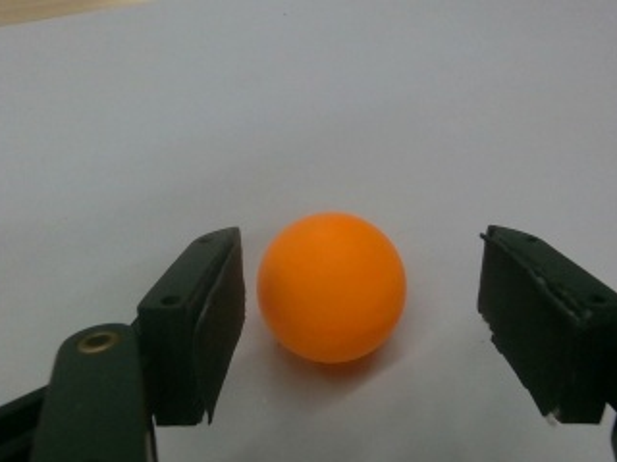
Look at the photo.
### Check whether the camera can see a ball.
yes

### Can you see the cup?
no

